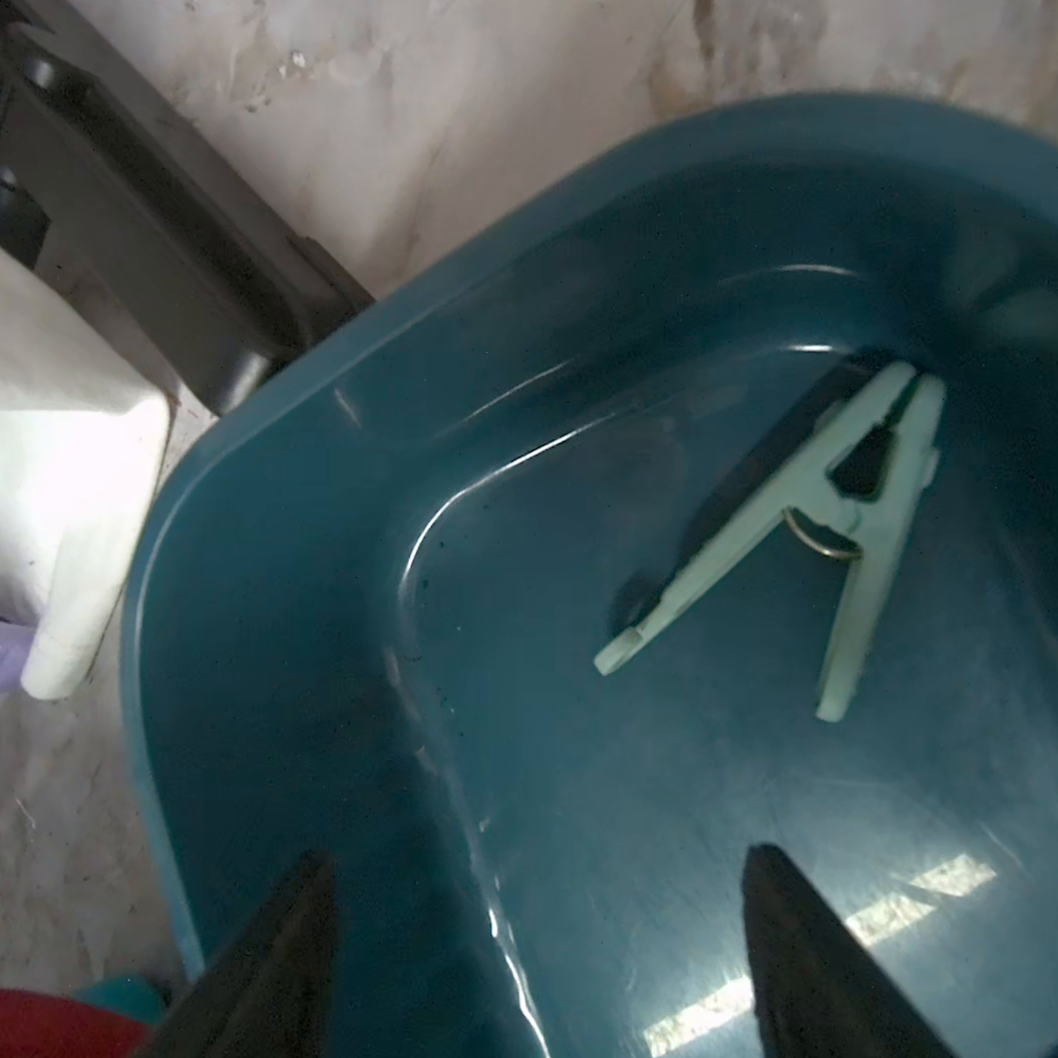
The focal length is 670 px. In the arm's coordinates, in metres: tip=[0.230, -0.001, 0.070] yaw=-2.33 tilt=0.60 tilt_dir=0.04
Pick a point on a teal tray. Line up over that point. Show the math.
Teal tray: at (324, 485)
Going straight down, the gripper lands at: (663, 738)
Gap right in the picture ≈ -0.057 m
Gap up in the picture ≈ 0.051 m
Picture right, in the arm's axes = (cos(yaw), sin(yaw)) = (cos(-2.33), sin(-2.33)) = (-0.688, -0.725)
Picture up, in the arm's axes = (-sin(yaw), cos(yaw)) = (0.725, -0.688)
Move = gap right × picture right + gap up × picture up = -0.057 × (-0.688, -0.725) + 0.051 × (0.725, -0.688) = (0.076, 0.006) m
New position = tip + move = (0.230, -0.001) + (0.076, 0.006) = (0.306, 0.005) m
Distance to move = √(0.076² + 0.006²) = 0.076 m
Lined up before the move (within 0.02 m)? 0.076 ≥ 0.02, so no
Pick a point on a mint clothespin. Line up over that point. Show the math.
Mint clothespin: at (773, 507)
Going straight down, the gripper lands at: (663, 738)
Gap right in the picture ≈ 0.023 m
Gap up in the picture ≈ 0.048 m
Picture right, in the arm's axes = (cos(yaw), sin(yaw)) = (cos(-2.33), sin(-2.33)) = (-0.688, -0.725)
Picture up, in the arm's axes = (-sin(yaw), cos(yaw)) = (0.725, -0.688)
Move = gap right × picture right + gap up × picture up = 0.023 × (-0.688, -0.725) + 0.048 × (0.725, -0.688) = (0.019, -0.050) m
New position = tip + move = (0.230, -0.001) + (0.019, -0.050) = (0.249, -0.051) m
Distance to move = √(0.019² + (-0.050)²) = 0.053 m
Lined up before the move (within 0.02 m)? 0.053 ≥ 0.02, so no
